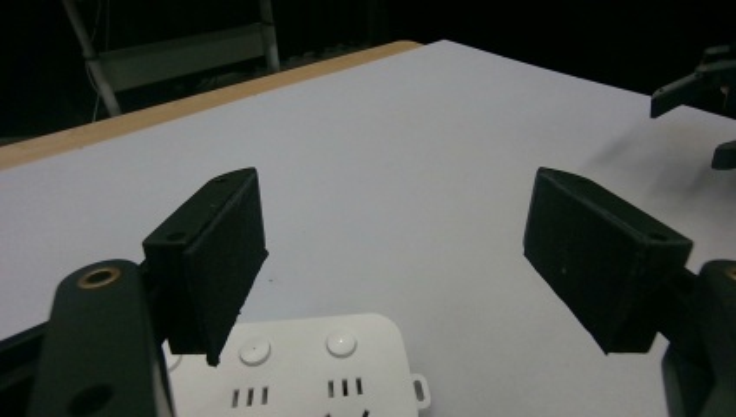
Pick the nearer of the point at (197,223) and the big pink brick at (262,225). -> There isn't a big pink brick in this view.
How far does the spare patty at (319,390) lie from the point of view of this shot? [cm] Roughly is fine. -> The camera can't see the spare patty from here.
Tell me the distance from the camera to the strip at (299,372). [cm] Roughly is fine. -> 18 centimeters
